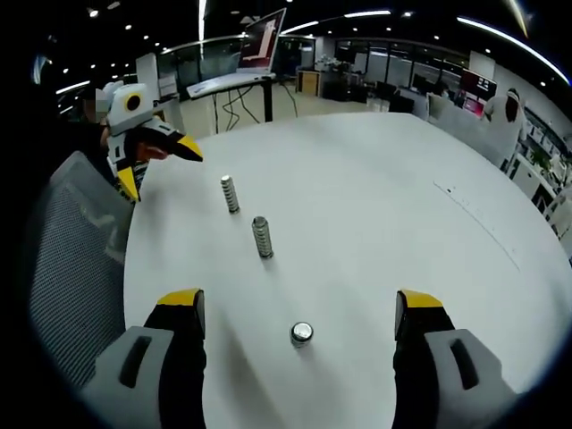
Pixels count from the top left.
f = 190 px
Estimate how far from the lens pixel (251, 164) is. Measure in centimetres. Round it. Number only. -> 36
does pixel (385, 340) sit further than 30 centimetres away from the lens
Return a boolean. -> false
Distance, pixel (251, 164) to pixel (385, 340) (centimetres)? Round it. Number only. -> 35
